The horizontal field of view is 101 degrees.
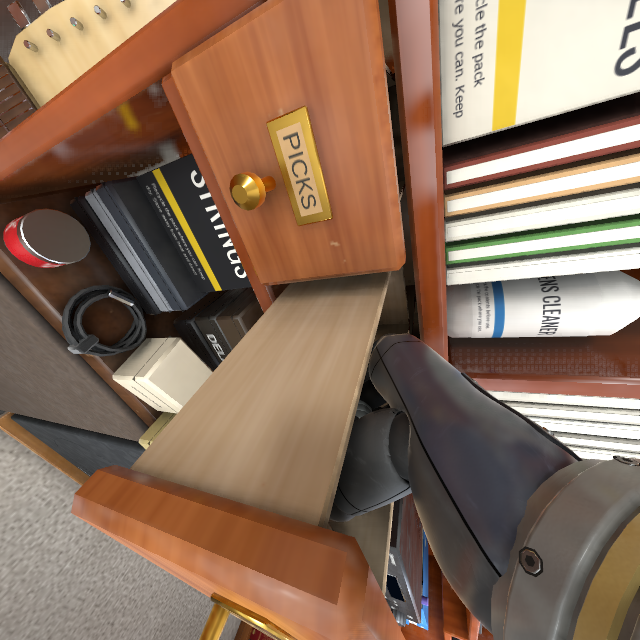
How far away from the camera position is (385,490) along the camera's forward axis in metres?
0.090

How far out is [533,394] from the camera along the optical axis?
0.197m

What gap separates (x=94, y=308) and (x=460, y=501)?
0.443 metres

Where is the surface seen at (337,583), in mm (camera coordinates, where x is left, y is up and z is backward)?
(-3, -52, -52)

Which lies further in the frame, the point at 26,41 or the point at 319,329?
the point at 26,41

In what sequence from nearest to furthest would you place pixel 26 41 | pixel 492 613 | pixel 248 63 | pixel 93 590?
pixel 492 613
pixel 248 63
pixel 26 41
pixel 93 590

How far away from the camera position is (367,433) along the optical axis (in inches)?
3.71

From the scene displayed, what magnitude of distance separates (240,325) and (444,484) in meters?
0.361

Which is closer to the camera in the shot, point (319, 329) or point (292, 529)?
point (292, 529)

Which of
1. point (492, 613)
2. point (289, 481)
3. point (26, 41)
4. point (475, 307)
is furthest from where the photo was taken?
point (26, 41)

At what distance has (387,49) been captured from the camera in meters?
0.224

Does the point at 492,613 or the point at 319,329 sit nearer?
the point at 492,613

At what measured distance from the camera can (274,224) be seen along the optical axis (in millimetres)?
157

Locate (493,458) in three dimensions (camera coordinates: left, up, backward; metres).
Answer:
(-0.042, -0.033, -0.063)

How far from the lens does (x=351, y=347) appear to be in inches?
4.93

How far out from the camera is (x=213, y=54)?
4.66 inches

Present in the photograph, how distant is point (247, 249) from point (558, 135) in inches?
6.64

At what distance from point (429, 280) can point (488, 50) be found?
10.4 cm

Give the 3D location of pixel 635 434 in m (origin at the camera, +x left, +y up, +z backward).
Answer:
(-0.226, -0.082, -0.189)

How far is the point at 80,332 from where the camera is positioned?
318mm

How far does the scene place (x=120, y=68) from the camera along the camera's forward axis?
0.149 metres

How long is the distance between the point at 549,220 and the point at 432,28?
102mm

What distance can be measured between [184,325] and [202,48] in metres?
0.386
